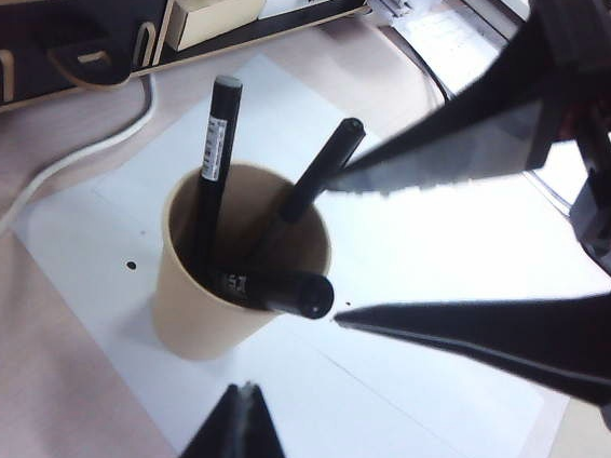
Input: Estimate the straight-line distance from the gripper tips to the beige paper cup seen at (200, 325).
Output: Estimated at 11.8 cm.
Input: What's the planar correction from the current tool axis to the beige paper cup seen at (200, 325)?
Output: The gripper should go 3.1 cm left and 6.6 cm down.
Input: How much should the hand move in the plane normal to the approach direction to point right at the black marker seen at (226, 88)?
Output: To line the gripper up with the black marker seen at (226, 88) in its own frame, it should move 1.9 cm left and 2.6 cm up.
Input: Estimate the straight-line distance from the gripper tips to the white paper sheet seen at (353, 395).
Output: Estimated at 21.1 cm.
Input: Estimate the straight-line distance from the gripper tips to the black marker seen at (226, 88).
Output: Estimated at 13.2 cm.
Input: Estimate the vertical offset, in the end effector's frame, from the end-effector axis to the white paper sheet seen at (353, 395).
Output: Shift 15.8 cm down.
